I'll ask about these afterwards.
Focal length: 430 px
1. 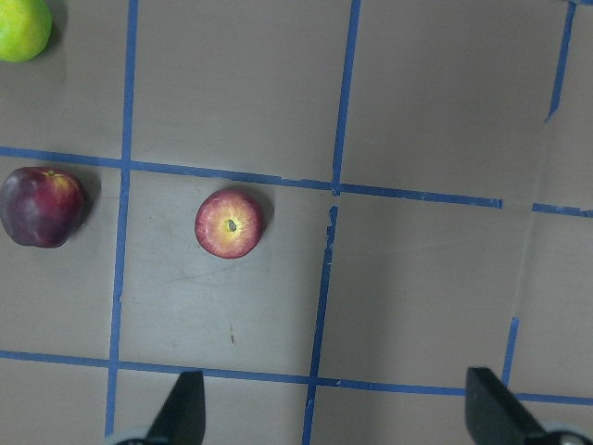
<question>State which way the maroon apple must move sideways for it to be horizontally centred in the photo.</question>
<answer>right</answer>
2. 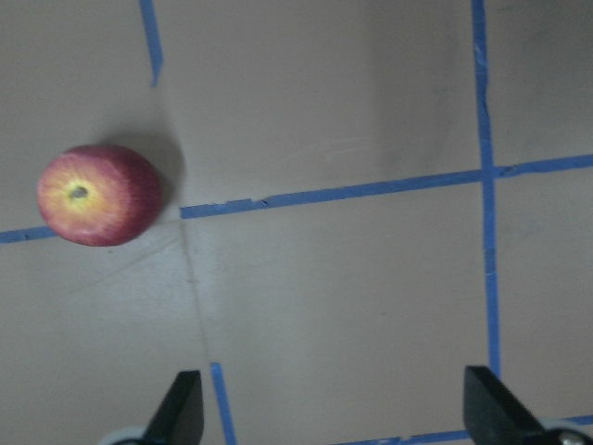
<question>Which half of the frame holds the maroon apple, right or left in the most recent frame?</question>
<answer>left</answer>
